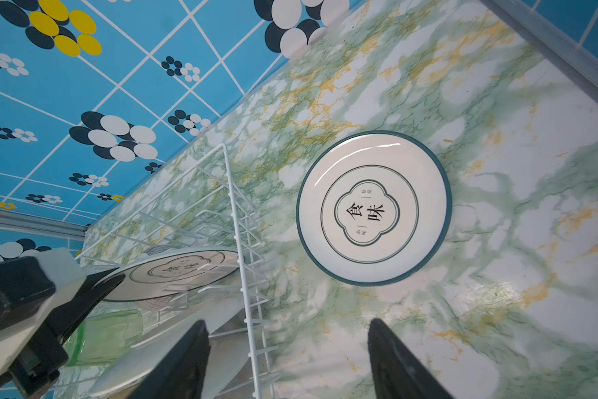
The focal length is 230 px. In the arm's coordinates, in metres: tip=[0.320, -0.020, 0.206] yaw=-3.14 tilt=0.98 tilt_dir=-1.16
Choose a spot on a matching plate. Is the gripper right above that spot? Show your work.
Matching plate: at (374, 209)
Going straight down, the gripper lands at: (377, 313)
Error right in the picture: about 0.015 m
Error up in the picture: about 0.107 m
Picture right, in the arm's axes = (cos(yaw), sin(yaw)) = (cos(-3.14), sin(-3.14)) = (-1.000, -0.002)
Picture up, in the arm's axes = (-sin(yaw), cos(yaw)) = (0.002, -1.000)
Move = error right * picture right + error up * picture up = 0.015 * (-1.000, -0.002) + 0.107 * (0.002, -1.000) = (-0.015, -0.107) m
Goal = tip + move = (0.320, -0.020) + (-0.015, -0.107) = (0.305, -0.127) m
Distance to move = sqrt((-0.015)^2 + (-0.107)^2) = 0.108 m
Lined up (within 0.02 m)? 0.108 >= 0.02, so no
